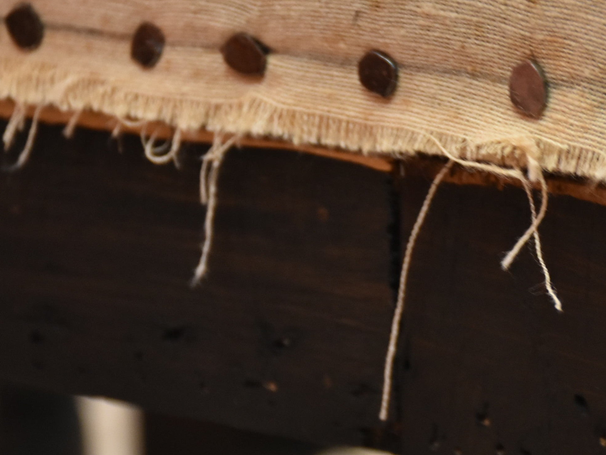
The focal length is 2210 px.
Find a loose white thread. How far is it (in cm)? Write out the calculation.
Location: (403, 291)
Endpoints: (378, 416), (444, 164)
Apparent span = sqrt((444 - 378)^2 + (416 - 164)^2) = 260 px
True span: about 4.0 cm
Distance from the camera = focal length * true span / apparent span = 2210 * 4.0 / 260 = 34.0 cm
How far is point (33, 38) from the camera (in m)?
0.346
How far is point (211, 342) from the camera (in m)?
0.360
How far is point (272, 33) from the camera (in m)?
0.326
